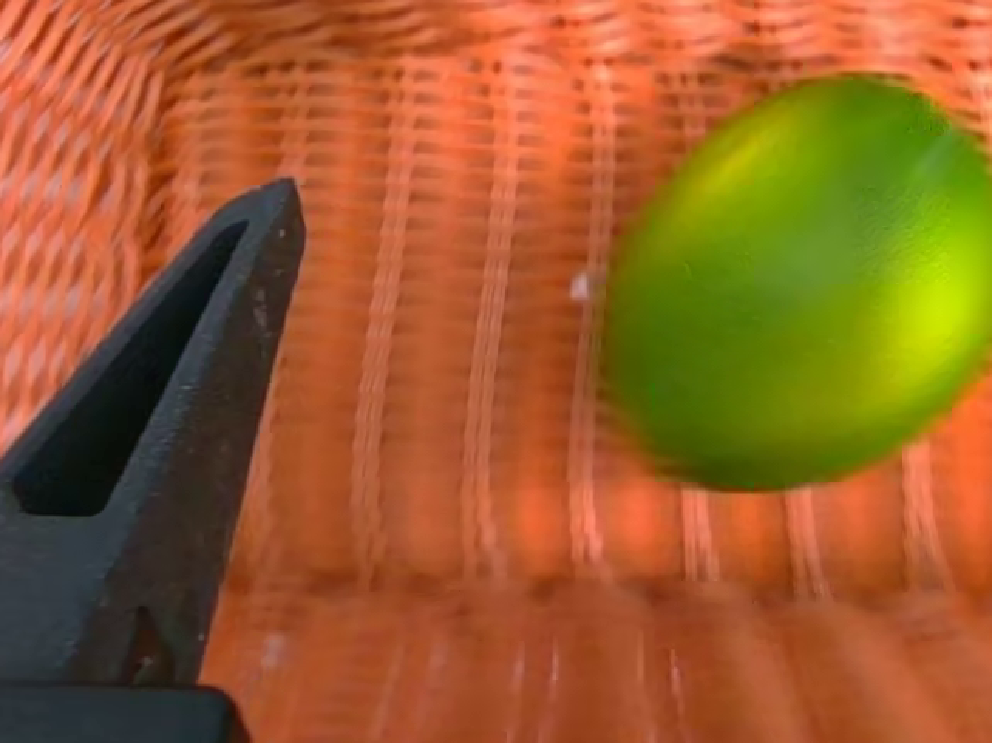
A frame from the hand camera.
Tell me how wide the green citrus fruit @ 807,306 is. 9.0 cm
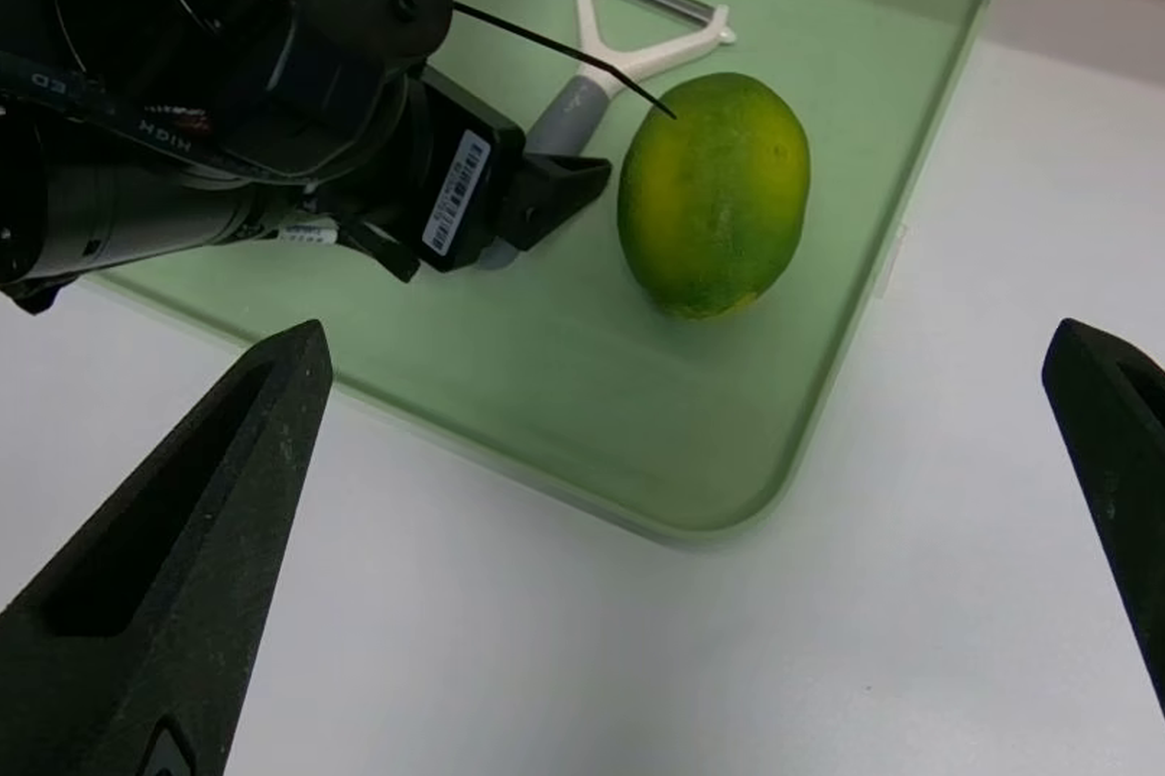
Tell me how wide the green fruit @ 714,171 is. 6.0 cm
